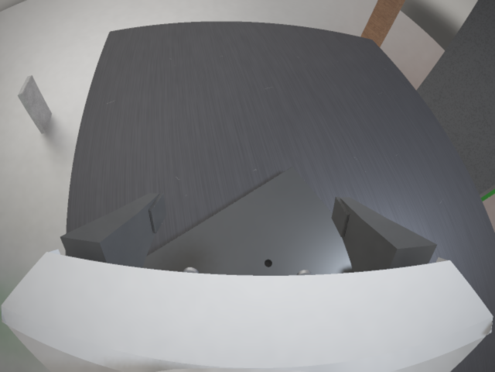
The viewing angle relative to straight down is 30°.
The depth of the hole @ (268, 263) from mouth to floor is 9 mm.
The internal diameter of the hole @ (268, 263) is 7 mm.
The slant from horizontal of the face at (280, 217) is 0°.
